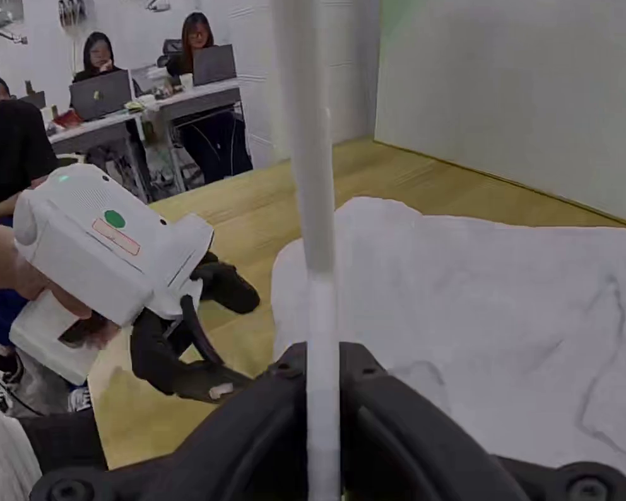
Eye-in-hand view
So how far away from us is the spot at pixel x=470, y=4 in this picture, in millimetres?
The spot at pixel x=470, y=4 sits about 520 millimetres away.

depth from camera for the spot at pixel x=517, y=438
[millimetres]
233 millimetres or so.

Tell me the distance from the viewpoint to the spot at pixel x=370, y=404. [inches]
I'd say 3.1 inches.

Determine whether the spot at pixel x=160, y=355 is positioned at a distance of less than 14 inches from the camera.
yes

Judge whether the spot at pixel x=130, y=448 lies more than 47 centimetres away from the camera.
no

